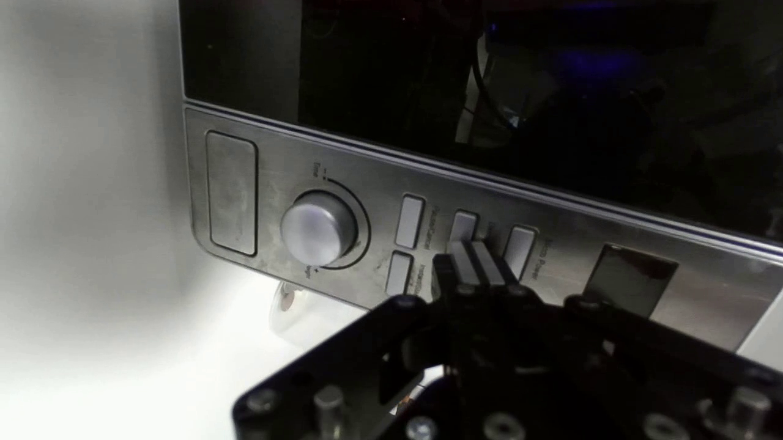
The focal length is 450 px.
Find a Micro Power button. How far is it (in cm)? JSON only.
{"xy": [519, 250], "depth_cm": 17.0}
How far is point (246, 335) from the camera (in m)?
0.352
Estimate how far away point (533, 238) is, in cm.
16.6
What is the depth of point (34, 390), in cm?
18.6
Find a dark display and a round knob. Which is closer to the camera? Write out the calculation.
Dark display: at (633, 277), depth ≈ 15.9 cm
Round knob: at (318, 228), depth ≈ 19.0 cm
Depths: 15.9 < 19.0
Closer to the camera: dark display
